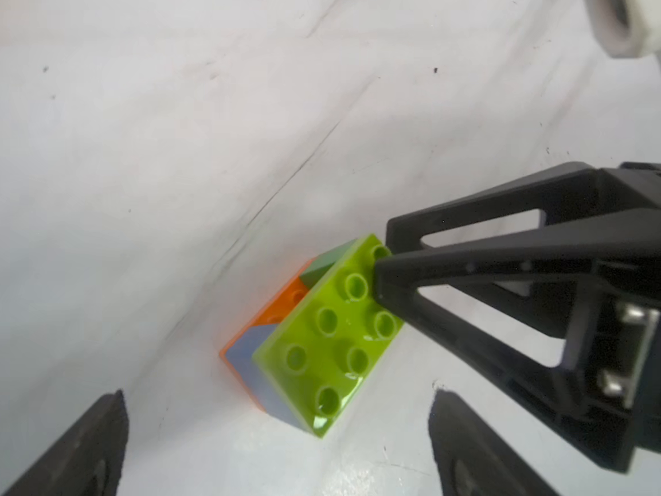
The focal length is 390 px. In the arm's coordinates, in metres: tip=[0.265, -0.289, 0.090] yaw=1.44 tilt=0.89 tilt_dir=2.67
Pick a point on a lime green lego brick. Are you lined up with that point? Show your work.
Lime green lego brick: at (321, 351)
Going straight down, the gripper lands at: (207, 389)
Gap right in the picture ~ 0.024 m
Gap up in the picture ~ 0.014 m
Picture right, in the arm's axes = (cos(yaw), sin(yaw)) = (cos(1.44), sin(1.44)) = (0.130, 0.991)
Picture up, in the arm's axes = (-sin(yaw), cos(yaw)) = (-0.991, 0.130)
Move = gap right * picture right + gap up * picture up = 0.024 * (0.130, 0.991) + 0.014 * (-0.991, 0.130) = (-0.011, 0.026) m
New position = tip + move = (0.265, -0.289) + (-0.011, 0.026) = (0.254, -0.263) m
Length of the move = sqrt((-0.011)**2 + 0.026**2) = 0.028 m
Lined up (within 0.02 m)? 0.028 >= 0.02, so no
